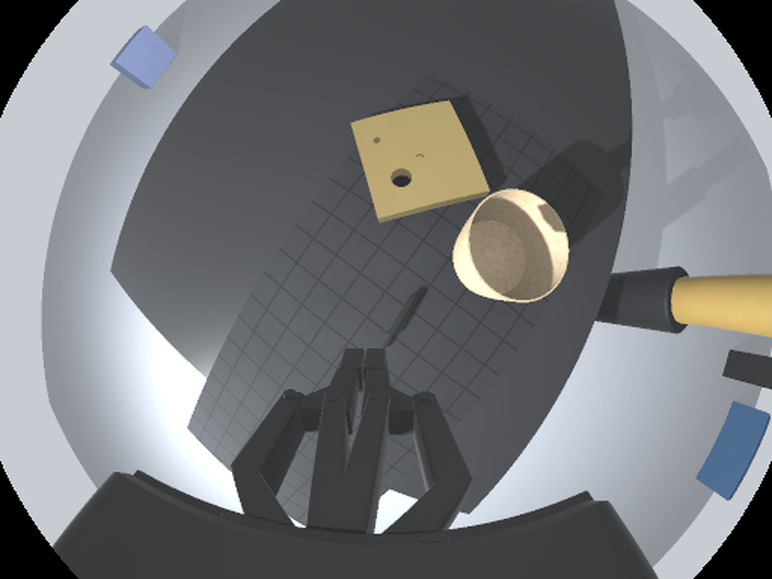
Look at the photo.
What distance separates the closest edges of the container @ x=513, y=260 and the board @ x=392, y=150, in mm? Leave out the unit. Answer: 22
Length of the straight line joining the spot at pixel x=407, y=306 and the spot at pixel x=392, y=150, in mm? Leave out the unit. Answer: 150
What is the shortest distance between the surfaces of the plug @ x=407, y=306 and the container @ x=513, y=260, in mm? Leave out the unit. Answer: 41
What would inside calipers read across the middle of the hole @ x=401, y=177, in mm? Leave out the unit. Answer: 20
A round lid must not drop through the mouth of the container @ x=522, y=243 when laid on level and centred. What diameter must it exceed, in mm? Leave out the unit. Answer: 76
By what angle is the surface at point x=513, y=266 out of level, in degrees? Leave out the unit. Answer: 0
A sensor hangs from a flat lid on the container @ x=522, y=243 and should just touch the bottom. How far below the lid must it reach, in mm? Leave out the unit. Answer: 71
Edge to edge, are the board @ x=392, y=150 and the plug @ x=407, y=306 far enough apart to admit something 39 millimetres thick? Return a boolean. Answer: True
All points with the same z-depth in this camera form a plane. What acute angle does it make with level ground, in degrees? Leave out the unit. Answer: 5
